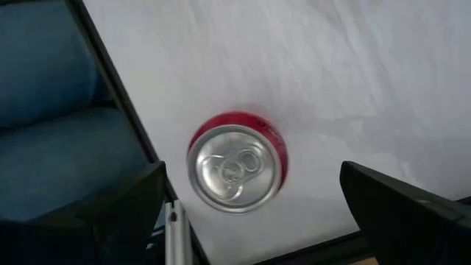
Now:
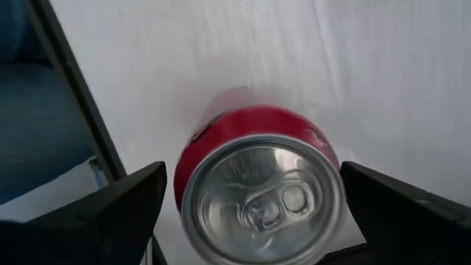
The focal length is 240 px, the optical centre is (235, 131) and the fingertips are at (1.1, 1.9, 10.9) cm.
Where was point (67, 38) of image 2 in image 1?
[123, 84]
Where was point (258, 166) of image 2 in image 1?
[231, 143]
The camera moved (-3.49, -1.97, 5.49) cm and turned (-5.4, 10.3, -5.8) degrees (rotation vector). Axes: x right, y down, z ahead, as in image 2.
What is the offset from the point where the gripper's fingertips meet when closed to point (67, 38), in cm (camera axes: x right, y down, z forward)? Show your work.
Match in image 1: (123, 84)
Lens distortion: small
Without the rotation = (123, 84) rotated by (5.4, -10.3, 5.8) degrees = (68, 38)
Parallax in x = 68 - 67 = 1 px, too small to triangulate
Estimated depth ~ 18.1 cm
Right of the camera ~ -12.9 cm
Down from the camera ~ -7.1 cm
From the fingertips = (right, down, depth) - fingertips = (-12.9, -7.1, 18.1) - (1.1, 1.9, 10.9) = (-14.0, -9.0, 7.2) cm
Between the fingers? no
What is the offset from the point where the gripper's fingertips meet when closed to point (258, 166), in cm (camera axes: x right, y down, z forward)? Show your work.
Match in image 1: (231, 143)
Lens distortion: small
Without the rotation = (231, 143) rotated by (5.4, -10.3, 5.8) degrees = (187, 118)
Parallax in x = 187 - 258 = -71 px
Pixels from centre = 187 - 235 = -48 px
Depth = (focal length * move right - pixels from centre * move ahead) / parallax = (240 * (-3.49) - (-48) * 5.49) / (-71) = (-837.6 - (-263.52)) / (-71) = -574.08 / (-71) = 8.1 cm
Right of the camera = (x - centre x) * depth / focal length = (258 - 235) * 8.1 / 240 = 0.8 cm
Down from the camera = (y - centre y) * depth / focal length = (166 - 131) * 8.1 / 240 = 1.2 cm
From the fingertips = (right, down, depth) - fingertips = (0.8, 1.2, 8.1) - (1.1, 1.9, 10.9) = (-0.3, -0.7, -2.8) cm
Between the fingers? maybe
